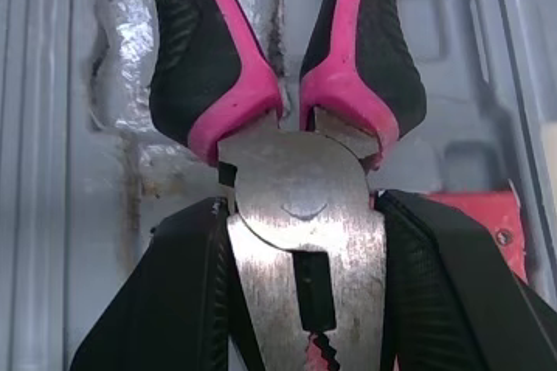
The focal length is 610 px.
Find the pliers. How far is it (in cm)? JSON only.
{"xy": [307, 235], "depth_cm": 8.7}
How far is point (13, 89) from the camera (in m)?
0.158
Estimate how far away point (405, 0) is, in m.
0.183
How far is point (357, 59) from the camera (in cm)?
10.3
